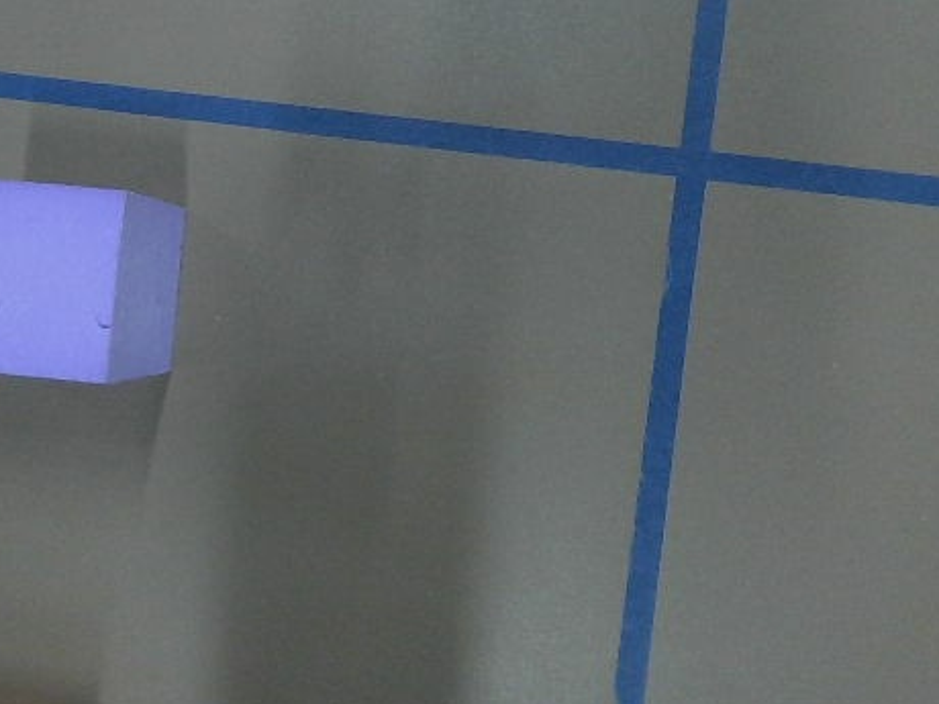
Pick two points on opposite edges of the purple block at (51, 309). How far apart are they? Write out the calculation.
Actual size ≈ 5.9 cm
Edges: (45, 376), (64, 187)
Size in pixels = √((64 - 45)² + (376 - 187)²) = 190 px
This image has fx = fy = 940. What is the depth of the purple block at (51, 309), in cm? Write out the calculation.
Distance from the camera = focal length × actual size / size in pixels = 940 × 5.9 / 190 = 29.2 cm
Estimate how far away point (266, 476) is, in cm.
34.3
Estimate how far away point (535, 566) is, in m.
0.329
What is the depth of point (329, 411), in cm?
34.2
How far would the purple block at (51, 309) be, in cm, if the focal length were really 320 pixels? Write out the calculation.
Distance from the camera = focal length × actual size / size in pixels = 320 × 5.9 / 190 = 9.9 cm
